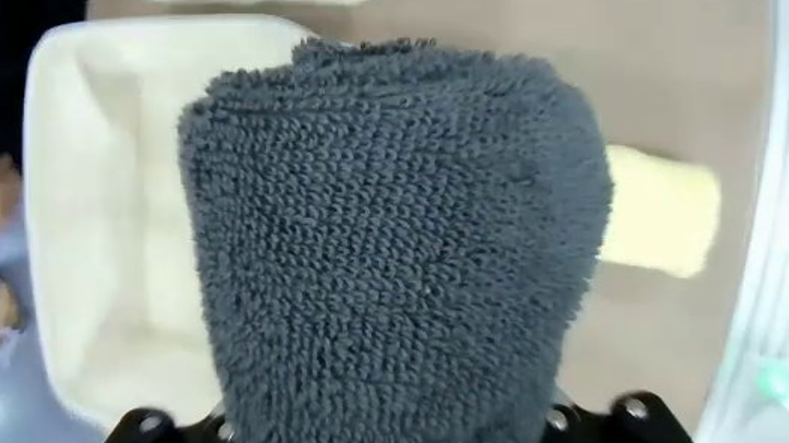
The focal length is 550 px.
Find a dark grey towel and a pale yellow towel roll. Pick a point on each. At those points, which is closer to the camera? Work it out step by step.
Dark grey towel: pixel (400, 197), depth ≈ 7.9 cm
Pale yellow towel roll: pixel (666, 201), depth ≈ 31.9 cm
Comparison: 7.9 < 31.9
Closer to the camera: dark grey towel
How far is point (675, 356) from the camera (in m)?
0.40
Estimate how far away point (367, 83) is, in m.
0.08
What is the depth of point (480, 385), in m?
0.09
